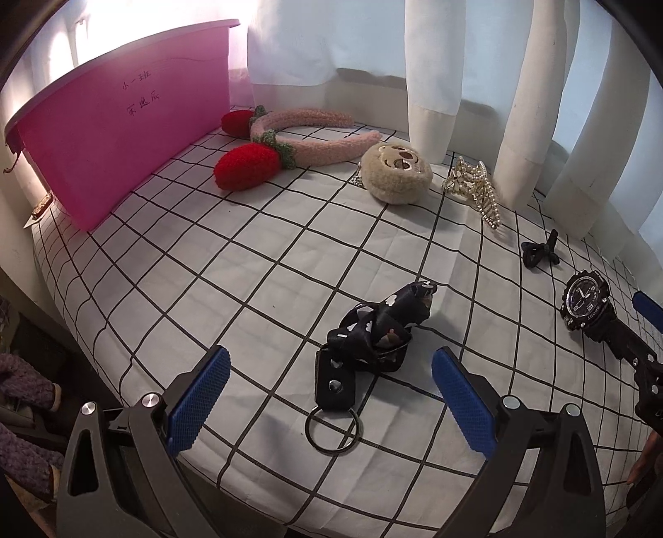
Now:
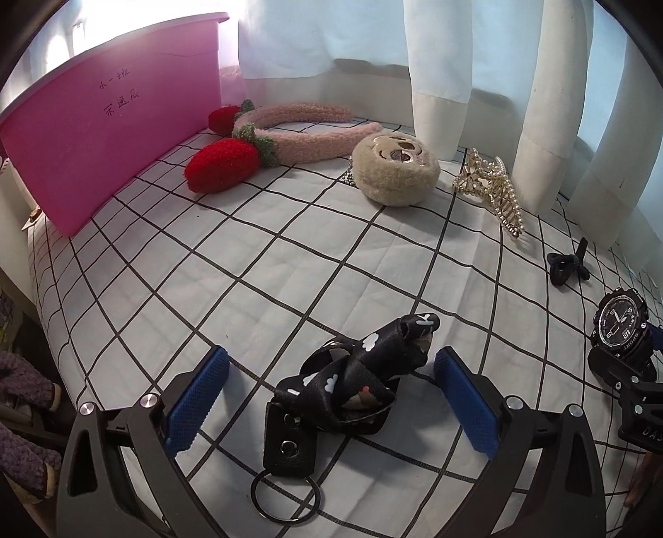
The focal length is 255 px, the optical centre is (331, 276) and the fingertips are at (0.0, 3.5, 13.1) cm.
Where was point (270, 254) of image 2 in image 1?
[302, 242]
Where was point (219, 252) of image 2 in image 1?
[256, 241]
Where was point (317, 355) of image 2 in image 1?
[350, 314]
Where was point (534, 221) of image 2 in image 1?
[511, 215]
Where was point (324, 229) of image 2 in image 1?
[342, 223]
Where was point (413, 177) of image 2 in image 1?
[412, 182]
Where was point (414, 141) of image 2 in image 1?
[411, 151]
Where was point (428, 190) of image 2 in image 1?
[423, 191]
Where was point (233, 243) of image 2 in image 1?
[268, 234]
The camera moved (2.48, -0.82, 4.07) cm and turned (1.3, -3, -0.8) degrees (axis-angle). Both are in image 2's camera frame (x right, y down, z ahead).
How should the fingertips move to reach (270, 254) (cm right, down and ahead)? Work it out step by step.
Match in image 1: (302, 242)
Lens distortion: small
Corrected for the turn = (302, 242) rotated by (-1.3, 3, 0.8) degrees = (316, 248)
Disparity in x = 316 − 270 = 46 px
Pixels from centre = 316 − 331 = -15 px
Depth = (focal length × move right − pixels from centre × move ahead) / disparity = (255 × 2.48 − (-15) × 4.07) / 46 = (632.4 − (-61.05)) / 46 = 693.45 / 46 = 15.1 cm
Right of the camera = (x − centre x) × depth / focal length = (270 − 331) × 15.1 / 255 = -3.6 cm
Down from the camera = (y − centre y) × depth / focal length = (254 − 276) × 15.1 / 255 = -1.3 cm
Offset = (right, down, depth) − fingertips = (-3.6, -1.3, 15.1) − (0.0, 3.5, 13.1) = (-3.6, -4.8, 2.0) cm
Between the fingers? no
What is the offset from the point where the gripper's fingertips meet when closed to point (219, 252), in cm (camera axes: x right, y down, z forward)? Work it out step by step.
Match in image 1: (256, 241)
Lens distortion: too large to triangulate
Estimated depth ≈ 15.4 cm
Right of the camera ≈ -7.3 cm
Down from the camera ≈ -1.6 cm
Offset = (right, down, depth) − fingertips = (-7.3, -1.6, 15.4) − (0.0, 3.5, 13.1) = (-7.3, -5.1, 2.3) cm
Between the fingers? no
